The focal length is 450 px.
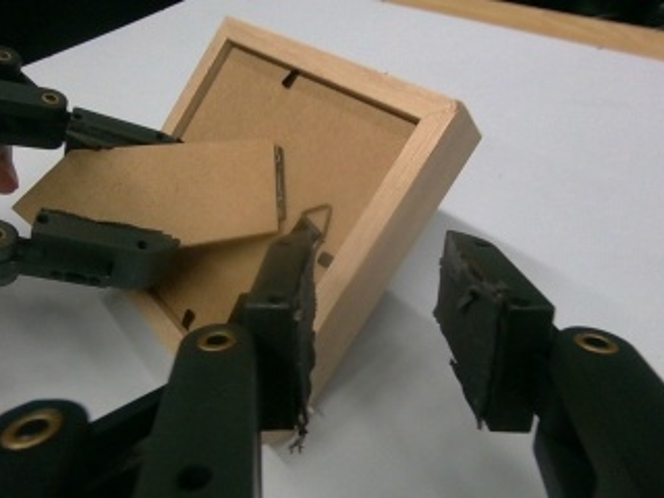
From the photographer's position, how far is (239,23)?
18.4cm

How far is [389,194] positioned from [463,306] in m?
0.052

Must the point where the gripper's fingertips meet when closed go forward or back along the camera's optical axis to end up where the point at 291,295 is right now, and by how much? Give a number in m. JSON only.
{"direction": "back", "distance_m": 0.036}

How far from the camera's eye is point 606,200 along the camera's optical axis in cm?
21.8

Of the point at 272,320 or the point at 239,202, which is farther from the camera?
the point at 239,202

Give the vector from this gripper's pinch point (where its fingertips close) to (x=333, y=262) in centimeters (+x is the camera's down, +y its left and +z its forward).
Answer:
(-0.2, 0.9, 2.1)

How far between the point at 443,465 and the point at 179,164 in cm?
13.4

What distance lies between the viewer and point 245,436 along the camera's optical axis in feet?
0.175

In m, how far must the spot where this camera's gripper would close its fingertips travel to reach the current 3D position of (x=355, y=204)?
0.036

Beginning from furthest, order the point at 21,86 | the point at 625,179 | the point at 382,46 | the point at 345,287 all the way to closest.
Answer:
the point at 382,46, the point at 625,179, the point at 21,86, the point at 345,287

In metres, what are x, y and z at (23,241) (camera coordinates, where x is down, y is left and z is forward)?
(-0.002, 0.086, 0.125)

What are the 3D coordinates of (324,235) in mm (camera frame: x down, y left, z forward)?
(-4, 2, 145)

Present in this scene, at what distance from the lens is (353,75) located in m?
0.149

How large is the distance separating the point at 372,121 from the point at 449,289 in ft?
0.233

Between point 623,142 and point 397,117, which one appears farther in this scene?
point 623,142

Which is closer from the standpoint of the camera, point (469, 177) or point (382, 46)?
point (469, 177)

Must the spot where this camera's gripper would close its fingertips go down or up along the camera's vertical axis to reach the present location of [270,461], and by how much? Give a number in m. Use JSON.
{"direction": "down", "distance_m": 0.066}

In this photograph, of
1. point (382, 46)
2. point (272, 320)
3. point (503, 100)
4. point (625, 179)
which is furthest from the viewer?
point (382, 46)

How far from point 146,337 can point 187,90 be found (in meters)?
0.107

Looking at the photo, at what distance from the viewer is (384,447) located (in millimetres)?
152

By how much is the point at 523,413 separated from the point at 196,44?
1.367 ft

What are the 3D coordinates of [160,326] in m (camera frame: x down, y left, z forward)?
(0.028, 0.061, 0.161)

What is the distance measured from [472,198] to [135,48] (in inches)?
13.71

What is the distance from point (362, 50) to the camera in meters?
0.357

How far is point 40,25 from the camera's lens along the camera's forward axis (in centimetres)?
67.3

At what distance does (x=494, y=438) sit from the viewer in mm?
149

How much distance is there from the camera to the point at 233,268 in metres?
0.157
